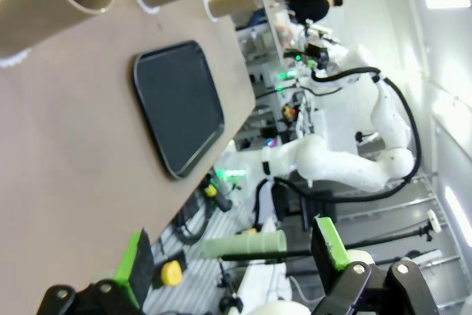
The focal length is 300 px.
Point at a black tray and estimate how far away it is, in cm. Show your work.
Pixel: (172, 79)
Opposite edges: (162, 49), (199, 160)
Span in the image = sqrt((199 - 162)^2 + (160 - 49)^2) = 117 px
True span: about 25.7 cm
Depth = focal length * true span / span in the image = 300 * 25.7 / 117 = 65.9 cm
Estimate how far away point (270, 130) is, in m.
2.750
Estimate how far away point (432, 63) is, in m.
3.074
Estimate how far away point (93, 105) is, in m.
0.427
